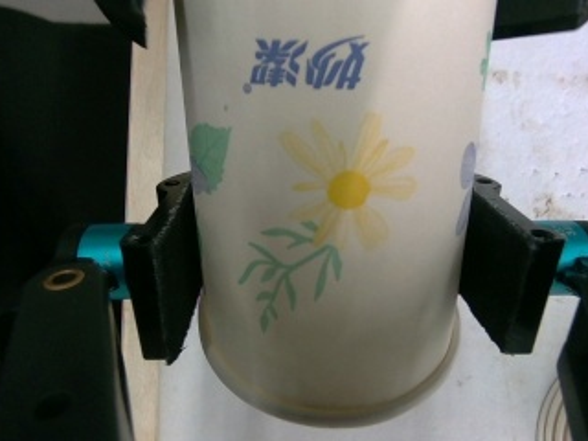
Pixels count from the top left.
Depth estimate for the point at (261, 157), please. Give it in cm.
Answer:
About 7.0cm.
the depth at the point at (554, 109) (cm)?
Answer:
About 19.7cm.
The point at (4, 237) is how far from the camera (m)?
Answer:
About 0.245m.
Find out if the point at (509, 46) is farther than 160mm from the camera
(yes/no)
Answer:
Yes.
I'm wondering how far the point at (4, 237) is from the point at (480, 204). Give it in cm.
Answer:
About 27.1cm.
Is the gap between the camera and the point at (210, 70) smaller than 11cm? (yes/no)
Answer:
Yes.
